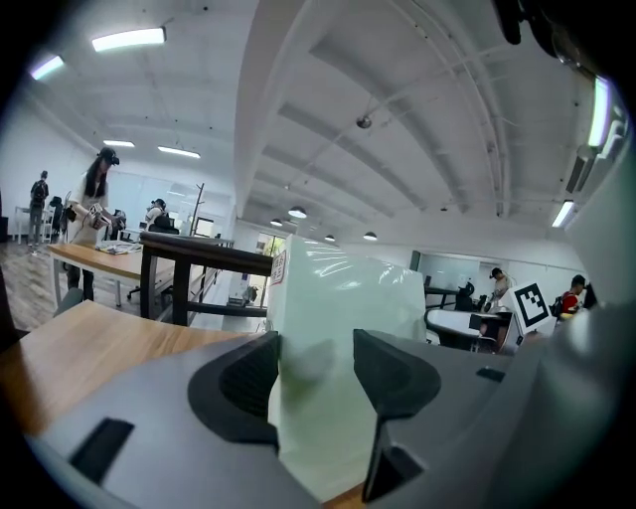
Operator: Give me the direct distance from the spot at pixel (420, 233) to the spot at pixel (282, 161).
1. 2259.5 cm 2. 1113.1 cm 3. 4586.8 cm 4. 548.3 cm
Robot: 4.
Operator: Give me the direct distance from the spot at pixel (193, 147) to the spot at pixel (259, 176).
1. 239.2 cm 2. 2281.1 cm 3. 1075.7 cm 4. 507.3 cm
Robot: 1.
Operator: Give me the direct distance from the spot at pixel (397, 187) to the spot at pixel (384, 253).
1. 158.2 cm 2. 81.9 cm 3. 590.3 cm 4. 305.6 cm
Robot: 4.
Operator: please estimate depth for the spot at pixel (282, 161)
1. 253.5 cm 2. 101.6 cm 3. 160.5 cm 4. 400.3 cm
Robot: 4.
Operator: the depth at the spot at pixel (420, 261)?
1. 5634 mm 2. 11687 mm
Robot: 1.
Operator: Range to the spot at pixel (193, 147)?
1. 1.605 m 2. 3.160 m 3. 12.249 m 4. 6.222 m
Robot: 2.
